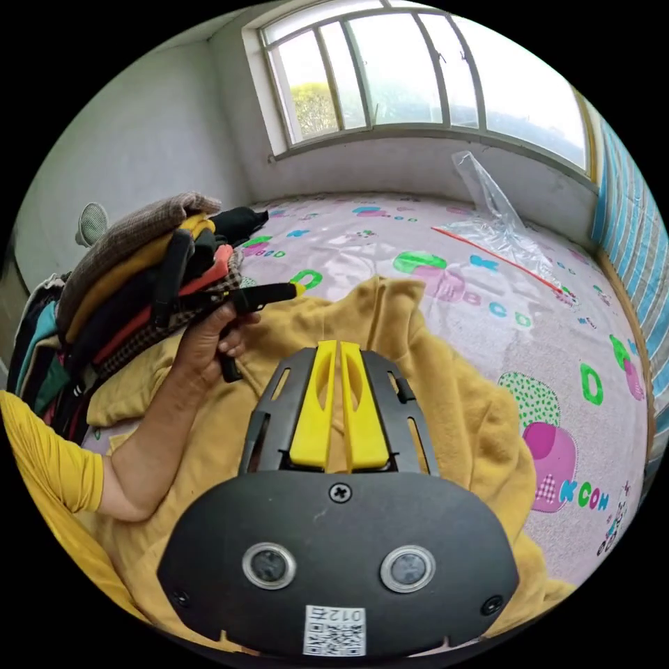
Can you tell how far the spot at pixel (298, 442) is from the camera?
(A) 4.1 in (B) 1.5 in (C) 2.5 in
(C) 2.5 in
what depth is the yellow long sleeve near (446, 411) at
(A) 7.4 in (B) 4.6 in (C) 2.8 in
(A) 7.4 in
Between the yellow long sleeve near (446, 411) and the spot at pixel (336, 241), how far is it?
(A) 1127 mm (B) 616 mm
(B) 616 mm
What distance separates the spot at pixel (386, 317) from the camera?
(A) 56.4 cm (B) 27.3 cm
(B) 27.3 cm
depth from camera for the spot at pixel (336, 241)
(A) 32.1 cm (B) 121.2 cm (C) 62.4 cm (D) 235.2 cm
(C) 62.4 cm
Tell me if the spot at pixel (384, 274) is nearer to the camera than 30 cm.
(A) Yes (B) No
(B) No
